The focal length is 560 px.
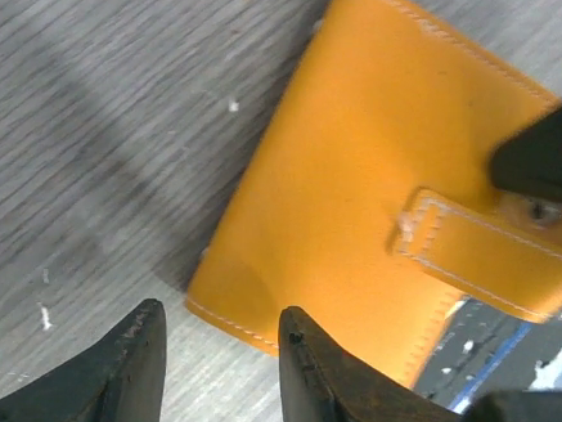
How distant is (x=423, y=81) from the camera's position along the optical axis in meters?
0.158

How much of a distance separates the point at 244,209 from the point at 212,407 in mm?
77

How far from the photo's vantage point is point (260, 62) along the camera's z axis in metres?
0.161

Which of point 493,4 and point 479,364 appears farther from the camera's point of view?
point 479,364

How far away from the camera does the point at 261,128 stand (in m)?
0.167

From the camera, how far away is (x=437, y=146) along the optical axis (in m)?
0.160

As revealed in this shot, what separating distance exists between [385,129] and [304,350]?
0.251 ft

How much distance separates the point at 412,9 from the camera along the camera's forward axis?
0.156 metres

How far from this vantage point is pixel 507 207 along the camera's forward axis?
0.516ft

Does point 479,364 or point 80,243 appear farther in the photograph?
point 479,364

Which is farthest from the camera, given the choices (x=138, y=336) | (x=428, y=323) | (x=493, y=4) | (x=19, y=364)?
(x=493, y=4)

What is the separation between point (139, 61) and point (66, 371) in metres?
0.082

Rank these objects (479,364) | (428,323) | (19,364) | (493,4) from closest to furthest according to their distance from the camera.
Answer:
(19,364), (428,323), (493,4), (479,364)

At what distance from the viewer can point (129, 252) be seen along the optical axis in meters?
0.153

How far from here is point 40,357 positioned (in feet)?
0.477

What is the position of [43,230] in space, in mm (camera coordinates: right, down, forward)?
(-61, 5, 136)

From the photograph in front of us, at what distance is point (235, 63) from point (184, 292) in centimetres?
6.9

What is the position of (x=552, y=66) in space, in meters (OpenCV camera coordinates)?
(0.111, -0.059, 0.244)

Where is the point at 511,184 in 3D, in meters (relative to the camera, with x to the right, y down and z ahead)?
(0.060, -0.007, 0.151)

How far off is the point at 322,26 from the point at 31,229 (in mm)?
95

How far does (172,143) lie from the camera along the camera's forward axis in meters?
0.151

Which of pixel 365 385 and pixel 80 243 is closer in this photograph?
pixel 365 385

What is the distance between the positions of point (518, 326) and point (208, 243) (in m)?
0.198
